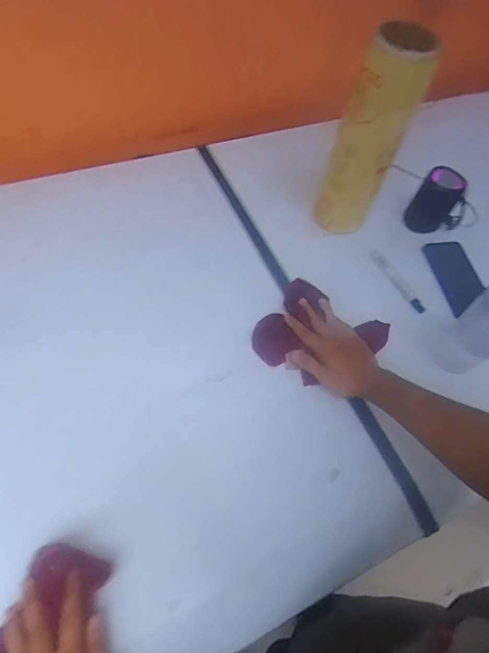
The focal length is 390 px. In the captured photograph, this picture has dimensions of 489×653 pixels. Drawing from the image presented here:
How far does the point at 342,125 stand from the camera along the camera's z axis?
0.626 metres

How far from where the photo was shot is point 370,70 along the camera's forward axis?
1.747ft

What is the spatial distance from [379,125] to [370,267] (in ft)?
0.856

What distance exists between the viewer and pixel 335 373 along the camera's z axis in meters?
0.584

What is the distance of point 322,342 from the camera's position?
617 mm

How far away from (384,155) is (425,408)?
0.388 metres

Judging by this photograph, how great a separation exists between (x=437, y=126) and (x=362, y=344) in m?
0.573

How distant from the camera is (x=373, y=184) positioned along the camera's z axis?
663 millimetres

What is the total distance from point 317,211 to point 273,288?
0.201 meters

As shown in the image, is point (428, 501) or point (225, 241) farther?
point (225, 241)

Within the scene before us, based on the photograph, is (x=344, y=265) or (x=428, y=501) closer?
(x=428, y=501)

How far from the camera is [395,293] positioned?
0.732 m

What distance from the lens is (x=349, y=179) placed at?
0.678 m

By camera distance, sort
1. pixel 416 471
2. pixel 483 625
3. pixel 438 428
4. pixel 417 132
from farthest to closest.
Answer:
1. pixel 417 132
2. pixel 416 471
3. pixel 438 428
4. pixel 483 625

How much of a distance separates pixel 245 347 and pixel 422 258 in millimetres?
424

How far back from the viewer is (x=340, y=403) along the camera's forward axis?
606mm

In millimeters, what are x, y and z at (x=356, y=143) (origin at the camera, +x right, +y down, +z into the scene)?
(178, -291, 626)

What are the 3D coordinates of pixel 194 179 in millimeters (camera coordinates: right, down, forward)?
(-101, -294, 789)

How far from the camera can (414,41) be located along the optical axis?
514mm

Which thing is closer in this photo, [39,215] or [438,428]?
[438,428]

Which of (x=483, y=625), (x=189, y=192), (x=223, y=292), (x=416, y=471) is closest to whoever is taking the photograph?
(x=483, y=625)

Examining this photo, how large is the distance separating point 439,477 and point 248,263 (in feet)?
1.490

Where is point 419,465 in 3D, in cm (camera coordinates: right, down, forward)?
(24.7, 19.6, 55.5)
